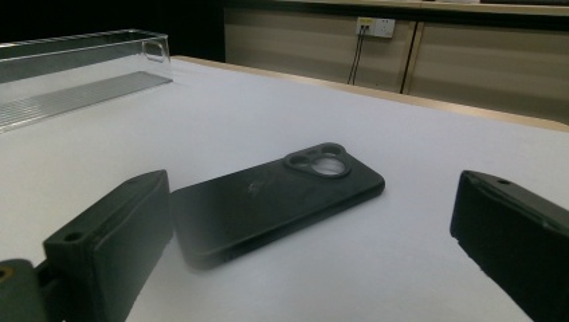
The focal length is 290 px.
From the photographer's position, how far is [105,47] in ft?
1.265

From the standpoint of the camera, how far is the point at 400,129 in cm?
34.7

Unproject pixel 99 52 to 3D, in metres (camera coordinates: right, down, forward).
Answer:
(-0.243, -0.142, 0.383)

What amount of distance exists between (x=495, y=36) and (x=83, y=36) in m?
1.491

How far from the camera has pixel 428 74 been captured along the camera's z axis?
142.2 centimetres

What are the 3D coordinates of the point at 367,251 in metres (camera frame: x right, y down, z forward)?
(0.055, 0.060, 0.193)

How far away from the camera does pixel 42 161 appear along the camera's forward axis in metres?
0.280

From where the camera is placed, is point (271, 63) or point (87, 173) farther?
point (271, 63)

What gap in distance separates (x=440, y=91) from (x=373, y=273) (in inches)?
59.30

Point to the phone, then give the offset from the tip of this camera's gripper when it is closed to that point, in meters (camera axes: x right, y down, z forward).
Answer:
(269,201), offset (-0.020, 0.024, 0.107)

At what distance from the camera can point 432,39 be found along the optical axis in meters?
1.342

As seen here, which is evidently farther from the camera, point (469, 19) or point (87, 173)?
point (469, 19)

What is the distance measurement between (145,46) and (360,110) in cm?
32.7

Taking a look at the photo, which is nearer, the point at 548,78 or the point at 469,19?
the point at 469,19

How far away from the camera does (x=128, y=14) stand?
1.019m

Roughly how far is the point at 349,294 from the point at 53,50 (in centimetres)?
50.1

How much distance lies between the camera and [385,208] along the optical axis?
22.8cm

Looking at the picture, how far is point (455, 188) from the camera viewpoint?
0.817ft
